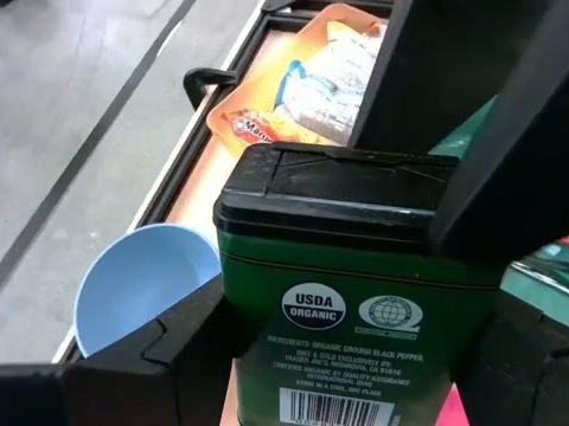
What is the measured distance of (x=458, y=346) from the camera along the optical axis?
78 millimetres

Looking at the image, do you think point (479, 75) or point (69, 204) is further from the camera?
point (69, 204)

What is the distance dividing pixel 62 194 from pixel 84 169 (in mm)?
144

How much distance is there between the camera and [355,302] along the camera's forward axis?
7.5cm

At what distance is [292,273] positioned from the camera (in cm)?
7.4

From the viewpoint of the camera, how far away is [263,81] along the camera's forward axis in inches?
18.91

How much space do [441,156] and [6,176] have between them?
7.279 feet

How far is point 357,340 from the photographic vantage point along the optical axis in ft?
0.264

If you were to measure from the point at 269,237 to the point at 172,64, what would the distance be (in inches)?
84.11

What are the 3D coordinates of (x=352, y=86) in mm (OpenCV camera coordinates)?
(79, -146, 444)

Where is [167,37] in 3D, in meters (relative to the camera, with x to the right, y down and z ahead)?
(-0.629, -0.951, 2.097)

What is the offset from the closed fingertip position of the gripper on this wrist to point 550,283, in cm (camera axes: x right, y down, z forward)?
(24.5, 4.9, 25.2)

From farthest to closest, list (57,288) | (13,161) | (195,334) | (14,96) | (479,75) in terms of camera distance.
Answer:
(14,96) → (13,161) → (57,288) → (479,75) → (195,334)

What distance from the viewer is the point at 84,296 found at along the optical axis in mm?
375

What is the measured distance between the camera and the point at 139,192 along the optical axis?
1625 mm

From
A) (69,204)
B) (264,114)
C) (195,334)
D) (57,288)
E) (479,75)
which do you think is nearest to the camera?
(195,334)

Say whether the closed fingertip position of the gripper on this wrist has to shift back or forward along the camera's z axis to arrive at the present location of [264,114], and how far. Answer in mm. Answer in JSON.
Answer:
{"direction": "forward", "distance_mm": 287}

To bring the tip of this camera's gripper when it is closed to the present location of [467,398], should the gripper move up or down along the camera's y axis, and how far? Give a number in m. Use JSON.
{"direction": "down", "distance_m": 0.019}

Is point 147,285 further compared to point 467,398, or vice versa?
point 147,285

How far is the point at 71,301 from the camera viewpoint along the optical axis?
144.8 cm

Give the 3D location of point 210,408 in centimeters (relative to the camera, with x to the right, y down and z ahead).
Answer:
(-1.5, 3.9, 7.6)

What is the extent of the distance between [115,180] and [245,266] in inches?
69.91

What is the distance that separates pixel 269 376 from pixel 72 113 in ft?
7.252

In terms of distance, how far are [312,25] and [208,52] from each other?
162.8 cm

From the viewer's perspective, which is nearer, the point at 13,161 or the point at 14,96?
the point at 13,161

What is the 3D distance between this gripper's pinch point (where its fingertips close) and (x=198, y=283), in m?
0.335

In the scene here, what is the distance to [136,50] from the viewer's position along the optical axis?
6.861 feet
